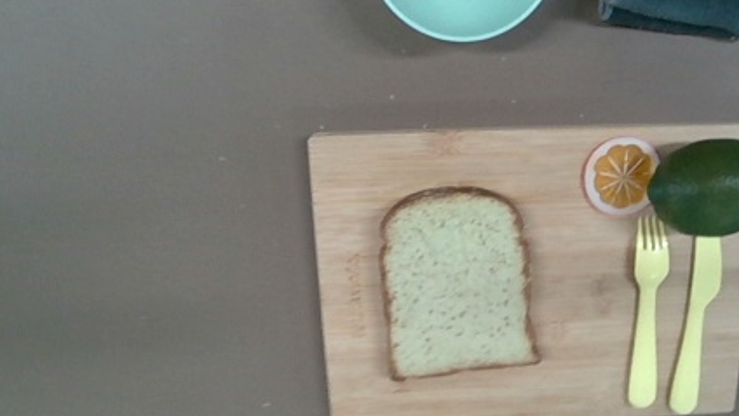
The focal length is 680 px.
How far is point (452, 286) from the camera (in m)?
0.503
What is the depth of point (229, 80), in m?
0.472
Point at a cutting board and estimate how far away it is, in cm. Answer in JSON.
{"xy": [363, 171], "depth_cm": 48.0}
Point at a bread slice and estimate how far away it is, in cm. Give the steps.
Location: (455, 272)
Edges: (445, 189), (466, 369)
Apparent size = sqrt((466 - 445)**2 + (369 - 189)**2) = 181 px
Real size ~ 14.2 cm
Distance = focal length * real size / apparent size = 680 * 14.2 / 181 = 53.3 cm
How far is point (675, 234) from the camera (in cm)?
50.4
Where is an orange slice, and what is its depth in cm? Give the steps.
Location: (623, 166)
Edges: (608, 214), (628, 137)
Apparent size = sqrt((628 - 608)**2 + (214 - 137)**2) = 80 px
Real size ~ 5.8 cm
Distance = focal length * real size / apparent size = 680 * 5.8 / 80 = 49.3 cm
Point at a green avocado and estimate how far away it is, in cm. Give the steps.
Location: (715, 185)
Edges: (715, 140), (715, 235)
Apparent size = 235 - 140 = 95 px
Real size ~ 6.3 cm
Distance = focal length * real size / apparent size = 680 * 6.3 / 95 = 45.1 cm
